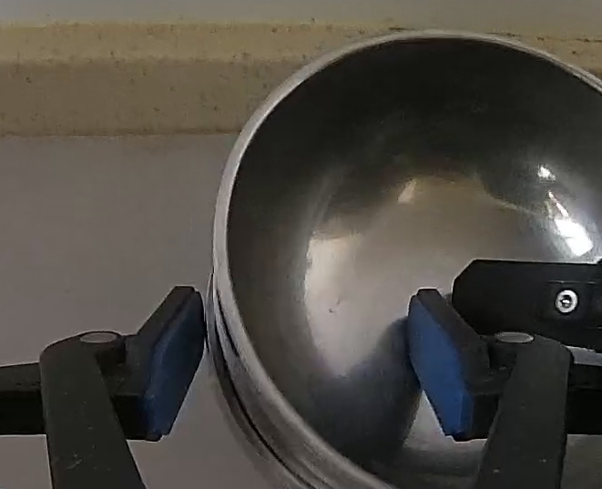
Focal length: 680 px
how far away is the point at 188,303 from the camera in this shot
~0.127 meters

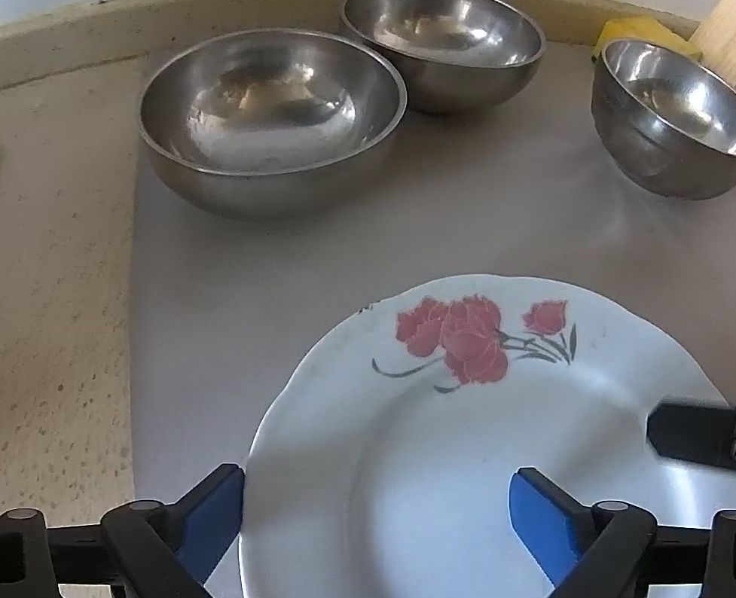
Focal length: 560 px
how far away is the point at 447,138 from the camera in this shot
~0.296 meters

